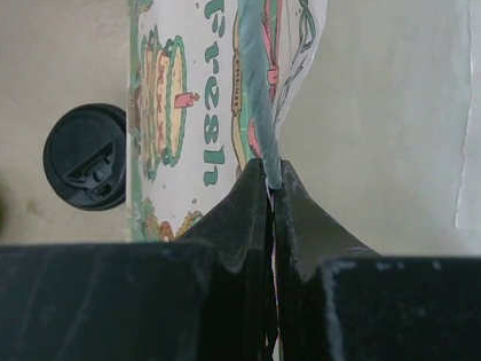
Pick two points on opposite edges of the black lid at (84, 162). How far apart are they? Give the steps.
True size ≈ 8.5 cm
Endpoints: (84, 106), (84, 209)
Apparent size = 209 − 106 = 103 px
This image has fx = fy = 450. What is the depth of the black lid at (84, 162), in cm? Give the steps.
Distance from the camera = focal length × true size / apparent size = 450 × 8.5 / 103 = 37.1 cm
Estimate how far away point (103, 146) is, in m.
0.37
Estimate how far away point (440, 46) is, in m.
0.37
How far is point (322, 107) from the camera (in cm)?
41.6
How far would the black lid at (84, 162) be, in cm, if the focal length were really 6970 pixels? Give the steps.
Distance from the camera = focal length × true size / apparent size = 6970 × 8.5 / 103 = 575.2 cm
